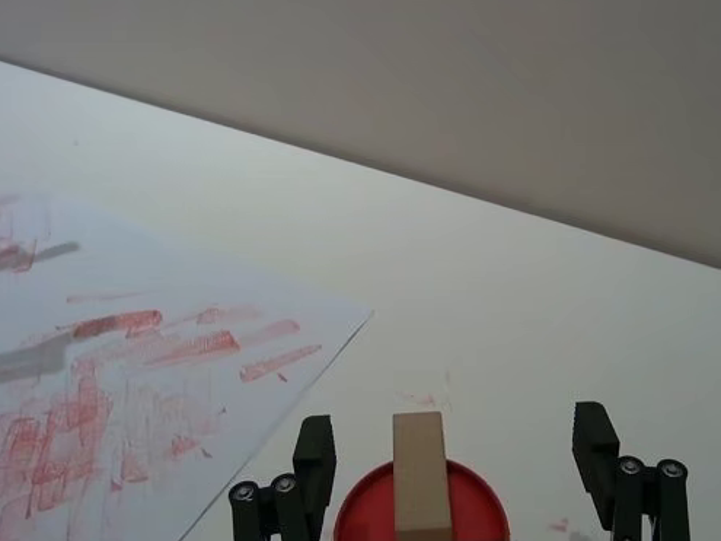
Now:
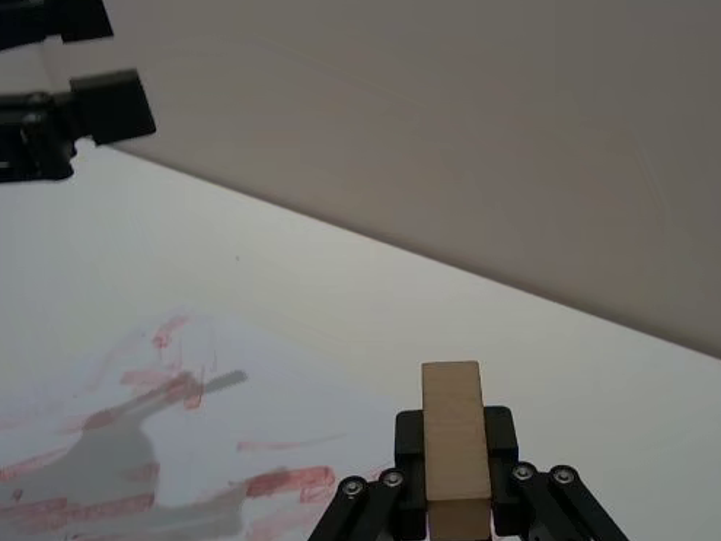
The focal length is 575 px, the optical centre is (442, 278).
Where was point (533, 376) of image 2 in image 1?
[362, 232]
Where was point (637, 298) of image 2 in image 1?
[465, 163]
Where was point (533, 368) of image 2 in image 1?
[363, 225]
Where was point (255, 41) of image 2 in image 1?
out of view
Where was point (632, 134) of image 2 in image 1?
[446, 1]
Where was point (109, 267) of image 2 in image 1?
out of view
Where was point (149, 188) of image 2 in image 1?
out of view
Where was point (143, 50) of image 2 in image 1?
out of view
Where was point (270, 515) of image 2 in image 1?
[95, 350]
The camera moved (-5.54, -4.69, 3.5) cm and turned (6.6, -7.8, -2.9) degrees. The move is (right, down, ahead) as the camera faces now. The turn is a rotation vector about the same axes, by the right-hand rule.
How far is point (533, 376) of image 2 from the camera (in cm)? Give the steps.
Same point in image 1: (362, 232)
Lens distortion: small
Corrected for the turn = (362, 232) rotated by (-6.6, 7.8, 2.9) degrees = (442, 297)
Shift in x = 442 - 533 = -91 px
Pixels from centre = 442 - 442 = 0 px
Depth = (focal length × move right - pixels from centre × move ahead) / shift = (575 × (-5.54) - 0 × 3.5) / (-91) = (-3185.5 - 0) / (-91) = -3185.5 / (-91) = 35.0 cm
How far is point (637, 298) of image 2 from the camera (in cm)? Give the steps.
Same point in image 1: (465, 163)
Lens distortion: small
Corrected for the turn = (465, 163) rotated by (-6.6, 7.8, 2.9) degrees = (548, 233)
Shift in x = 548 - 637 = -89 px
Pixels from centre = 548 - 442 = 106 px
Depth = (focal length × move right - pixels from centre × move ahead) / shift = (575 × (-5.54) - 106 × 3.5) / (-89) = (-3185.5 - 371) / (-89) = -3556.5 / (-89) = 40.0 cm
